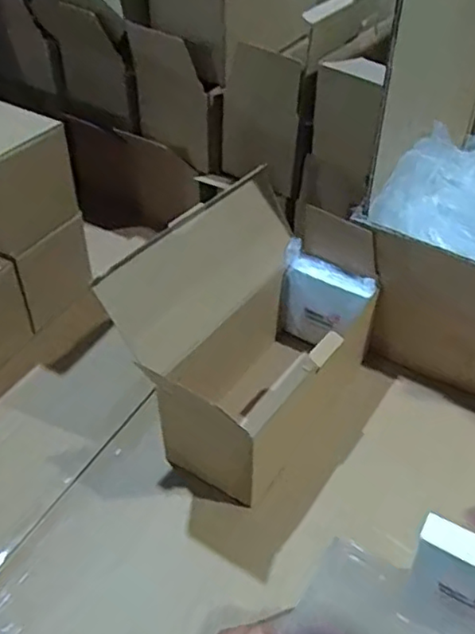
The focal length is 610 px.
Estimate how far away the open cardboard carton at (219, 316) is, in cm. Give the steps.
Edges: (145, 242), (319, 430)
Real span ≈ 22.6 cm
Apparent span = √((319 − 145)² + (430 − 242)²) = 256 px
Depth = focal length × real span ÷ apparent span = 610 × 22.6 ÷ 256 = 53.9 cm
